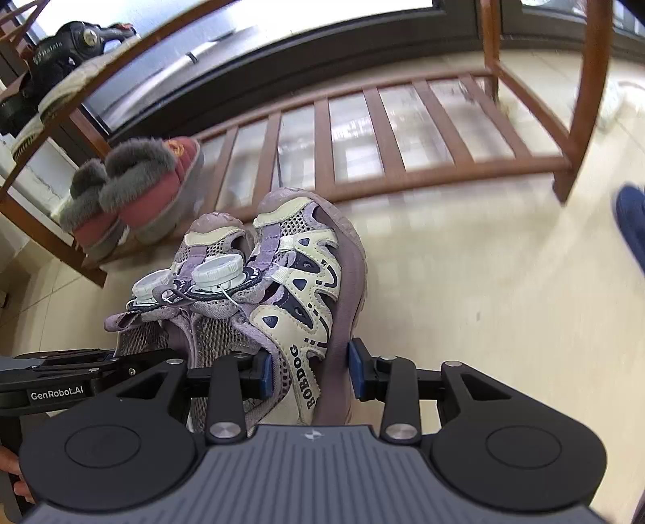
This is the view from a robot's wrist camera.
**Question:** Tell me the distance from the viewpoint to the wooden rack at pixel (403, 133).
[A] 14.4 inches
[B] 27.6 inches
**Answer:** A

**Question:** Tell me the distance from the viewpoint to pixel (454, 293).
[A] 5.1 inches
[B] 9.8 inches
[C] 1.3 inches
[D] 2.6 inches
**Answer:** B

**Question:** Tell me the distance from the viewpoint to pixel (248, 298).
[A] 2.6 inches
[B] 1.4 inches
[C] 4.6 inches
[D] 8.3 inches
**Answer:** C

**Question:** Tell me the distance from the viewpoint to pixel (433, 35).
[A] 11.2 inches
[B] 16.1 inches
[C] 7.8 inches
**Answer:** B

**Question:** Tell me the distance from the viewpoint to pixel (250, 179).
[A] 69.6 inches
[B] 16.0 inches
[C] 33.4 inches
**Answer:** B

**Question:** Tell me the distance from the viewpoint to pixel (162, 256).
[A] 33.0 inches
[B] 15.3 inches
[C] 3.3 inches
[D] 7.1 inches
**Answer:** B

